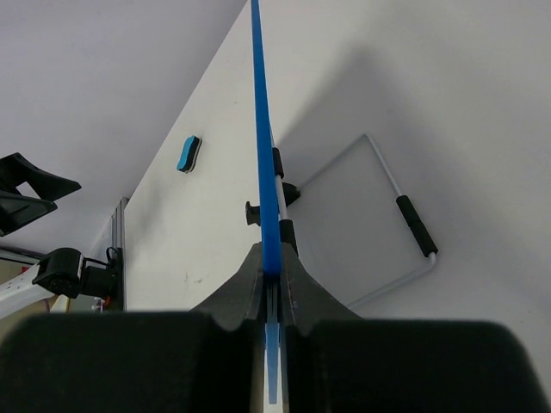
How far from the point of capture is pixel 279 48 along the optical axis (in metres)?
0.549

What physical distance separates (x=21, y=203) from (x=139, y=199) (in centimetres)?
35.8

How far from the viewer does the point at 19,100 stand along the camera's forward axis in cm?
75.0

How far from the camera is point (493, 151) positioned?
0.241 meters

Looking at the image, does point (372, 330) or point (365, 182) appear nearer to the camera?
point (372, 330)

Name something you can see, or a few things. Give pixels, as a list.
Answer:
- wire stand (405,215)

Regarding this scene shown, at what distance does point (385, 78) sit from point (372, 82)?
1.6 cm

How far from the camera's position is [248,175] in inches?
19.12

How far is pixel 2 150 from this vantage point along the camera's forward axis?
0.793 meters

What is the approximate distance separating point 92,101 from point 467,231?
33.81 inches

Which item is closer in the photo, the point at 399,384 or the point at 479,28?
the point at 399,384

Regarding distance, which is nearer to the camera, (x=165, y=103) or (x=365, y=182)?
(x=365, y=182)

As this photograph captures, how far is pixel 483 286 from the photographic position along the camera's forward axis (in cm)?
21.7

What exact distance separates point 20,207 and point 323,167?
461 mm

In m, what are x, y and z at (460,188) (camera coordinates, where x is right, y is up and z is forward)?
(0.137, 0.017, 0.249)

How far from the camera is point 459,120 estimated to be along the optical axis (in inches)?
10.56

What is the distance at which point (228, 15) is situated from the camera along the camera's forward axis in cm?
80.6

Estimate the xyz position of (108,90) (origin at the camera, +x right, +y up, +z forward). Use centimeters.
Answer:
(-40.7, 29.0, 80.4)
